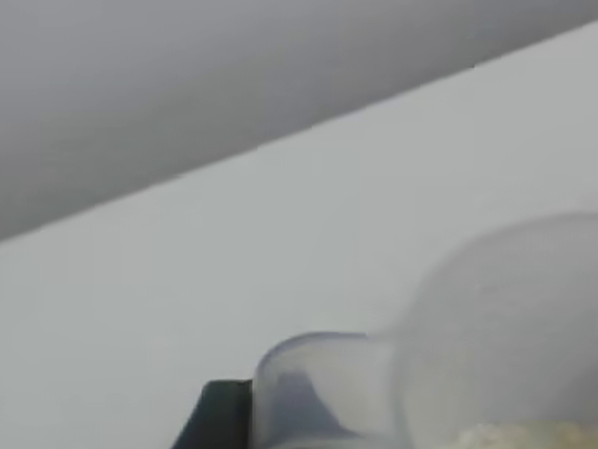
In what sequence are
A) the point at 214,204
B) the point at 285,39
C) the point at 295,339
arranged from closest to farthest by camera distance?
the point at 295,339 < the point at 214,204 < the point at 285,39

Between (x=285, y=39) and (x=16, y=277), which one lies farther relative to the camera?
(x=285, y=39)

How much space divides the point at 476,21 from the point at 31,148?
9.73 inches

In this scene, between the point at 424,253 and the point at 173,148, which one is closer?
the point at 424,253

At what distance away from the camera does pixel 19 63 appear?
15.33 inches

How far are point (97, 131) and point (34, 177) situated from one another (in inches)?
1.47

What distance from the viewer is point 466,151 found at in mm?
370

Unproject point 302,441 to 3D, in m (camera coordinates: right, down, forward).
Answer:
(0.000, 0.025, 0.099)

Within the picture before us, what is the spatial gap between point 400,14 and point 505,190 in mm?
155

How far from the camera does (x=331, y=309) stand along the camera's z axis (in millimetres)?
305

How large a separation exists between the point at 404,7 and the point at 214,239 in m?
0.192

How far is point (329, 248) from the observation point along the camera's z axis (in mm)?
331

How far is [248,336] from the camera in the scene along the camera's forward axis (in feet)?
0.982

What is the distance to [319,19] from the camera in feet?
1.459

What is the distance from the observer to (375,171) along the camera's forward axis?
36.5cm

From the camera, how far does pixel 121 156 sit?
0.436 meters

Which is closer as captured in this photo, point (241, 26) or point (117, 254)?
point (117, 254)

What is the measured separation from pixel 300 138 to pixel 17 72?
130 mm

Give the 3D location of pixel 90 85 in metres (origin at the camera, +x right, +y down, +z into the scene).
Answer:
(-0.097, -0.065, 0.409)

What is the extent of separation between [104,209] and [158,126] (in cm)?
8.6

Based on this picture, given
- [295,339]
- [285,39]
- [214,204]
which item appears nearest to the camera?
[295,339]

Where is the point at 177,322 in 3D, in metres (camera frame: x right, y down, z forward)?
(-0.043, 0.035, 0.307)

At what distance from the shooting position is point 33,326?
0.312 metres
